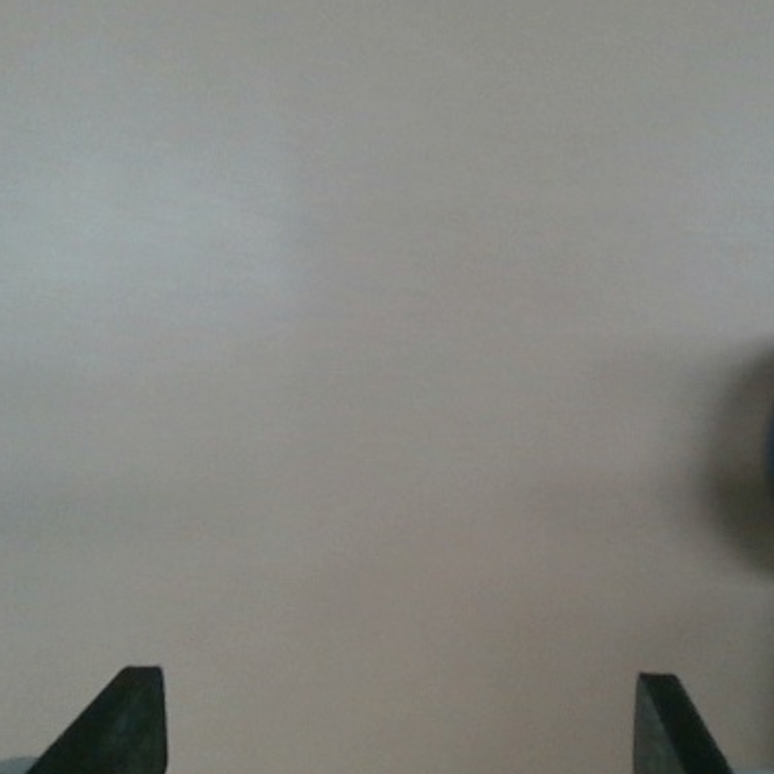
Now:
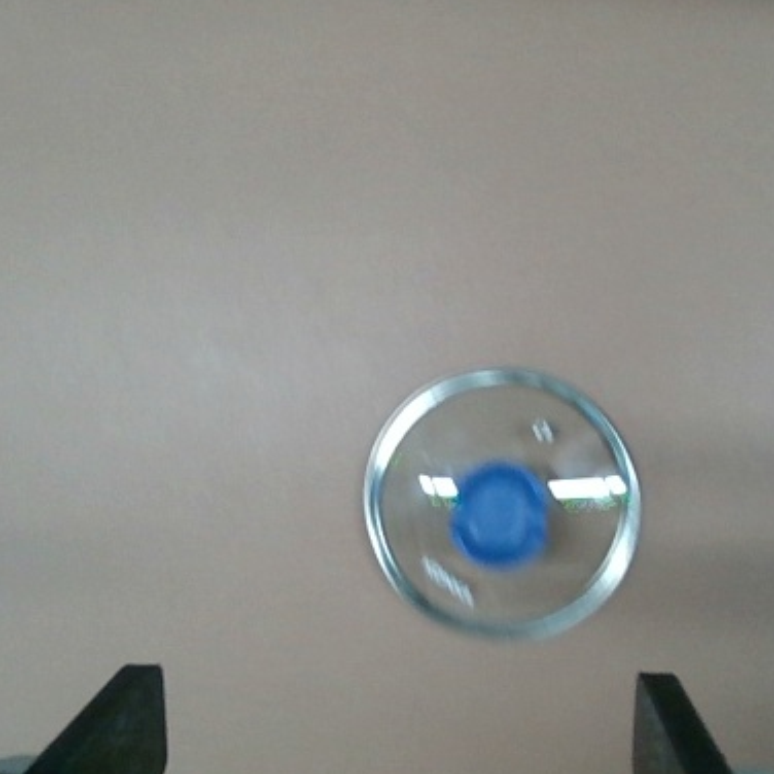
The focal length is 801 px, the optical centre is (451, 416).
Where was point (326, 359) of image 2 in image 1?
[25, 113]
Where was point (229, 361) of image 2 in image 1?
out of view
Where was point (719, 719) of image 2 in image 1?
[423, 449]
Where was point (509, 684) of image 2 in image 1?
[228, 425]
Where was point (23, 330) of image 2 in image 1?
out of view
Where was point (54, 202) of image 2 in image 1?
out of view
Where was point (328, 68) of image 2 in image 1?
out of view
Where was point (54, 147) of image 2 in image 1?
out of view
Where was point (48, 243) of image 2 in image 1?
out of view
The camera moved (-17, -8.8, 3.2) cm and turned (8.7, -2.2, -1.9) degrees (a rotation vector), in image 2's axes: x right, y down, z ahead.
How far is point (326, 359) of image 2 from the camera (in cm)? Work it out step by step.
Match in image 1: (25, 113)
Lens distortion: small
With the camera's turn undone = (25, 113) rotated by (-8.7, 2.2, 1.9) degrees = (89, 237)
Disparity in x = 89 - 326 = -237 px
Pixels from centre = 89 - 451 = -362 px
Depth = (focal length * move right - pixels from centre * move ahead) / disparity = (801 * (-17) - (-362) * 3.2) / (-237) = (-13617 - (-1158.4)) / (-237) = -12458.6 / (-237) = 52.6 cm
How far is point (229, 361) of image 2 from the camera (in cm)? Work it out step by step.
Match in image 1: out of view, so can't triangulate
Estimated depth ≈ 52.3 cm
